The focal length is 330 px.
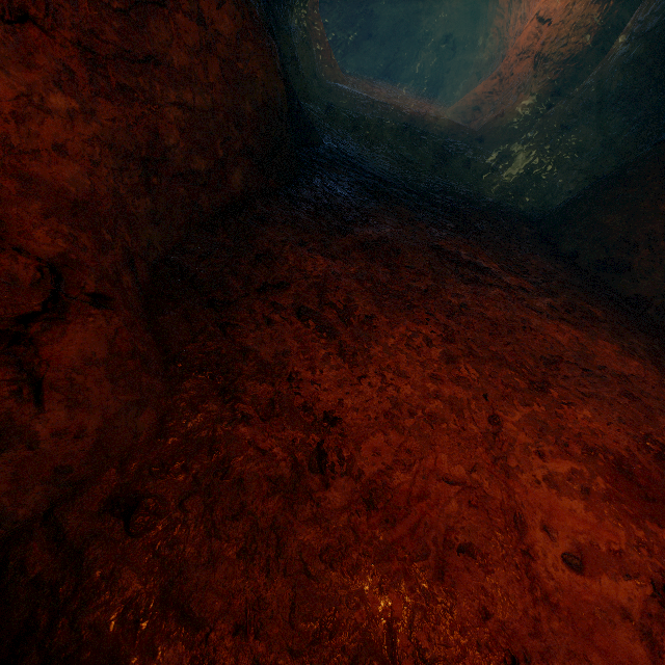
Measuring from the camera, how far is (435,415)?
171 centimetres

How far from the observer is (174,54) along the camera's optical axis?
6.09 feet

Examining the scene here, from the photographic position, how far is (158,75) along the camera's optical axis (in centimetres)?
177

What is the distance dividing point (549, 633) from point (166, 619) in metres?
1.26

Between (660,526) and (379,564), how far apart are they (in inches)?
53.7

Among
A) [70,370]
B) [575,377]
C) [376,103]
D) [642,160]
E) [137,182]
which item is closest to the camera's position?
[70,370]

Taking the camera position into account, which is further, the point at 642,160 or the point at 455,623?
the point at 642,160

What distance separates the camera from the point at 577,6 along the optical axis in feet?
21.2

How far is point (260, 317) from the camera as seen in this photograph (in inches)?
71.3

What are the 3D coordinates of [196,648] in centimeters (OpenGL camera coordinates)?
(-37, -86, -91)

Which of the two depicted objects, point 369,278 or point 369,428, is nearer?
point 369,428

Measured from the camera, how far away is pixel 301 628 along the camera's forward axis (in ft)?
3.31

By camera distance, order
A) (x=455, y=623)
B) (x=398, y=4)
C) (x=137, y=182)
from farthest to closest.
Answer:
(x=398, y=4) → (x=137, y=182) → (x=455, y=623)

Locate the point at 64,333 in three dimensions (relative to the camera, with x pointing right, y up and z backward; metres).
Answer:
(-0.86, 0.00, -1.07)

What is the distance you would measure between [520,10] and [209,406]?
13.4m

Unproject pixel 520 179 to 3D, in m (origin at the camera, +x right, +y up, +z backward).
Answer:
(3.23, 2.64, -5.72)

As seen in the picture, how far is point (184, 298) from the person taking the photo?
5.60 feet

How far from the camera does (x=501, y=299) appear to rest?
2623mm

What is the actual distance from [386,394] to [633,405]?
5.48ft

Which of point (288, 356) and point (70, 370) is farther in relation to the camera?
point (288, 356)

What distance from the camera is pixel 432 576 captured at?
121 centimetres

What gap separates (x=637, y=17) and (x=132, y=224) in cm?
791

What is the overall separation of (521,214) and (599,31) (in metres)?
4.78
